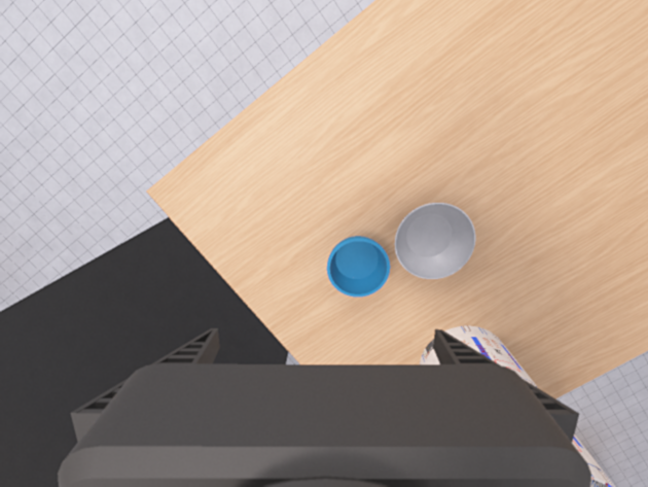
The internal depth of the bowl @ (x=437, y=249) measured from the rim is 1.1 in.
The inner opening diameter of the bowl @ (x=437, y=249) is 3.7 in.
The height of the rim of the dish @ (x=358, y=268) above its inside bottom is 1.2 in.
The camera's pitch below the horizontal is 72 degrees.
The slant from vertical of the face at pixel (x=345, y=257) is 90 degrees.
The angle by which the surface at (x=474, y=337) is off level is 89 degrees.
